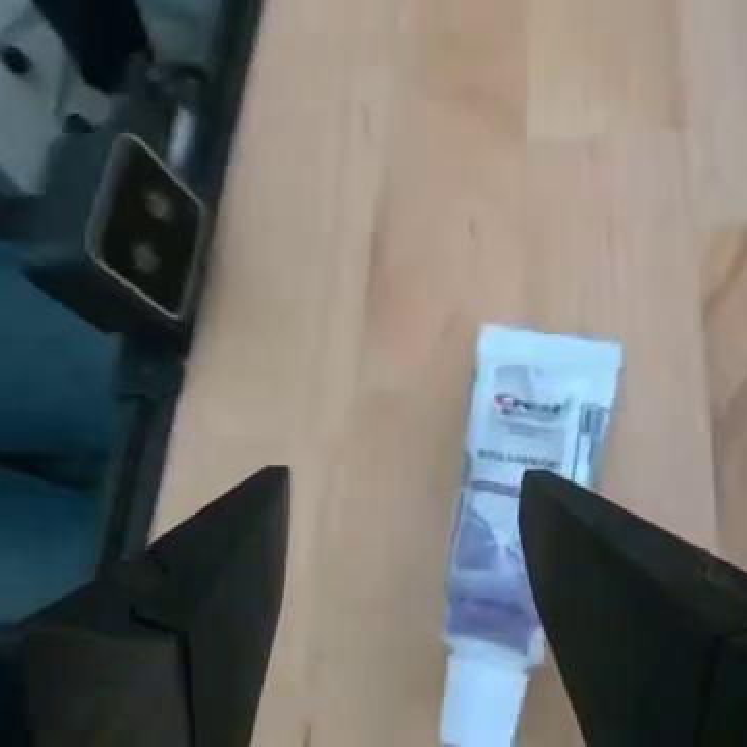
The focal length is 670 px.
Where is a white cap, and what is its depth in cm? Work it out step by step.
Location: (482, 685)
Edge pixels: (445, 698), (516, 712)
Span in the image = sqrt((516 - 445)**2 + (712 - 698)**2) = 72 px
Physical span ~ 1.5 cm
Distance = focal length * physical span / span in the image = 670 * 1.5 / 72 = 14.0 cm
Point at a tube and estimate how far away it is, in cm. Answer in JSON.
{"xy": [548, 374], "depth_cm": 17.3}
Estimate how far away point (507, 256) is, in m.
0.195
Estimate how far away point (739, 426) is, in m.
0.160
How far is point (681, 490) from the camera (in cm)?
15.9
